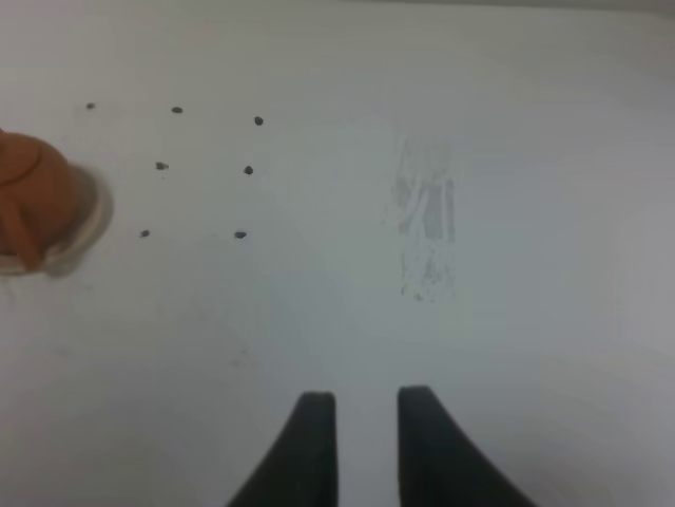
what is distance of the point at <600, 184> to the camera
50.9 cm
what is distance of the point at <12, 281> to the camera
44.8 cm
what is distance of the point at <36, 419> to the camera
38.5 cm
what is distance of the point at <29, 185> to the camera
41.9 cm
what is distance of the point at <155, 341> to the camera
41.8 cm
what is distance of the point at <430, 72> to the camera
60.1 cm
